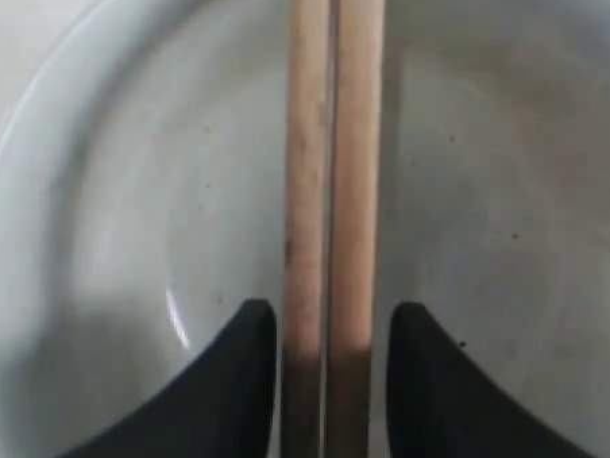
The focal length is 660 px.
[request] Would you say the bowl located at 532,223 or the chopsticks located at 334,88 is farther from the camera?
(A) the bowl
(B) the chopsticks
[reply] (A)
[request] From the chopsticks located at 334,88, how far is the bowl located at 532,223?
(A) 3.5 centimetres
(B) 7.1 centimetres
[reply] (B)
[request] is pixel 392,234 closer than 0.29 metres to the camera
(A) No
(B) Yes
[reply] (B)
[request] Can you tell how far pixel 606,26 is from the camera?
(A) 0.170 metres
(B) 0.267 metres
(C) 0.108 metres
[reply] (C)
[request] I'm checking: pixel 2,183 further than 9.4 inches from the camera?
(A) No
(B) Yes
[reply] (A)
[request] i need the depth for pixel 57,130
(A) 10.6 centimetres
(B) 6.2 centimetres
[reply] (A)
